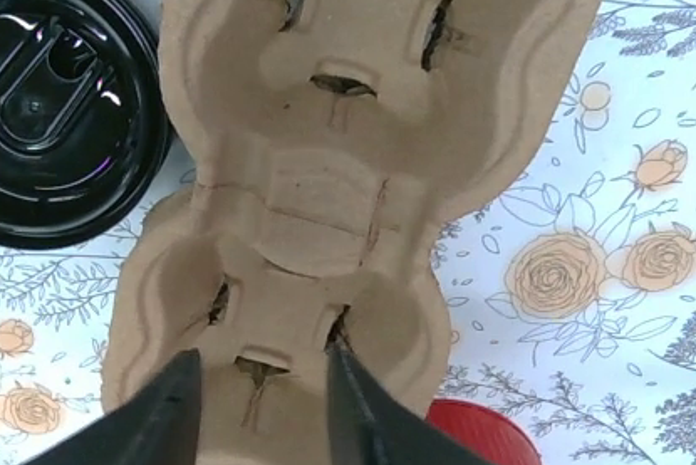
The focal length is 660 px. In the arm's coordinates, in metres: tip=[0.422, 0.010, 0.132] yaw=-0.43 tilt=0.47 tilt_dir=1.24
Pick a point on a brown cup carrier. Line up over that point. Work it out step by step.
Brown cup carrier: at (376, 27)
Going straight down, the gripper lands at: (276, 274)
Gap right in the picture ≈ 0.030 m
Gap up in the picture ≈ 0.067 m
Picture right, in the arm's axes = (cos(yaw), sin(yaw)) = (cos(-0.43), sin(-0.43)) = (0.909, -0.417)
Picture up, in the arm's axes = (-sin(yaw), cos(yaw)) = (0.417, 0.909)
Move = gap right × picture right + gap up × picture up = 0.030 × (0.909, -0.417) + 0.067 × (0.417, 0.909) = (0.055, 0.048) m
Target = tip + move = (0.422, 0.010) + (0.055, 0.048) = (0.477, 0.058) m
Distance to move = √(0.055² + 0.048²) = 0.073 m
Already lined up (within 0.02 m)? 0.073 ≥ 0.02, so no
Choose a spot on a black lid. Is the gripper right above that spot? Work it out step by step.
Black lid: at (19, 111)
Going straight down, the gripper lands at: (276, 274)
Gap right in the picture ≈ -0.085 m
Gap up in the picture ≈ 0.042 m
Picture right, in the arm's axes = (cos(yaw), sin(yaw)) = (cos(-0.43), sin(-0.43)) = (0.909, -0.417)
Picture up, in the arm's axes = (-sin(yaw), cos(yaw)) = (0.417, 0.909)
Move = gap right × picture right + gap up × picture up = -0.085 × (0.909, -0.417) + 0.042 × (0.417, 0.909) = (-0.060, 0.074) m
Target = tip + move = (0.422, 0.010) + (-0.060, 0.074) = (0.362, 0.084) m
Distance to move = √((-0.060)² + 0.074²) = 0.095 m
Lined up (within 0.02 m)? 0.095 ≥ 0.02, so no
